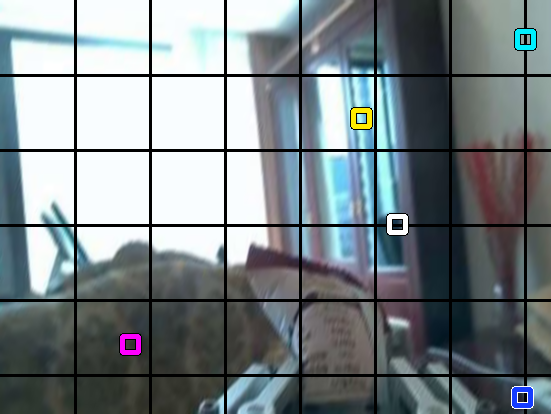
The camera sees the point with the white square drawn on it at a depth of 7.6ft.
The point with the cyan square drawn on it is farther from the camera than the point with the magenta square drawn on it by 2.3ft.
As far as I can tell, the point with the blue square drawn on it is 4.2ft from the camera.
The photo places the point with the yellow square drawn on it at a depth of 8.3ft.
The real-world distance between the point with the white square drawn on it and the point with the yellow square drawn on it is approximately 1.8ft.
